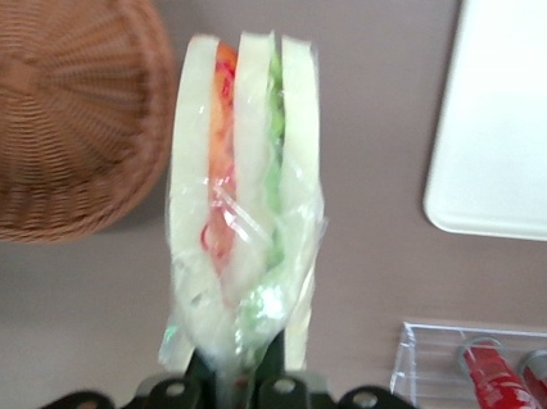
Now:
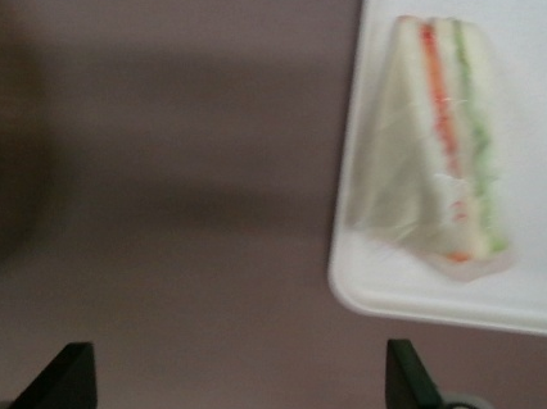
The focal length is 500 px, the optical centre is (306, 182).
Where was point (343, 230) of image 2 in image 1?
[435, 172]
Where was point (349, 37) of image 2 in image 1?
[447, 37]
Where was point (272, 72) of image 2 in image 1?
[393, 60]
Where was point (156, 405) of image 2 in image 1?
hidden
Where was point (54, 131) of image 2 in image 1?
hidden
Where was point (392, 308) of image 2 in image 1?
[465, 229]
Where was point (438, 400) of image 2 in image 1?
on the gripper
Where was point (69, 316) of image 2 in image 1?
hidden
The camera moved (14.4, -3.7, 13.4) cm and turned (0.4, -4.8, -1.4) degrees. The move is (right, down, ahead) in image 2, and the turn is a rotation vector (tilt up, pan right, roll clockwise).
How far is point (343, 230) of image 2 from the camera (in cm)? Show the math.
In image 1: (435, 172)
Lens distortion: small
With the camera's turn undone = (435, 172) rotated by (-0.4, 4.8, 1.4) degrees = (481, 179)
Shift in x = 481 − 343 = 138 px
Pixels from centre = 481 − 306 = 175 px
Depth = (focal length × move right − pixels from centre × move ahead) / shift = (500 × 14.4 − 175 × 13.4) / 138 = (7200 − 2345) / 138 = 4855 / 138 = 35.2 cm
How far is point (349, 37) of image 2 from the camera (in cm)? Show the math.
In image 1: (447, 37)
Lens distortion: small
With the camera's turn undone = (447, 37) rotated by (-0.4, 4.8, 1.4) degrees = (497, 41)
Shift in x = 497 − 349 = 148 px
Pixels from centre = 497 − 306 = 191 px
Depth = (focal length × move right − pixels from centre × move ahead) / shift = (500 × 14.4 − 191 × 13.4) / 148 = (7200 − 2559.4) / 148 = 4640.6 / 148 = 31.4 cm
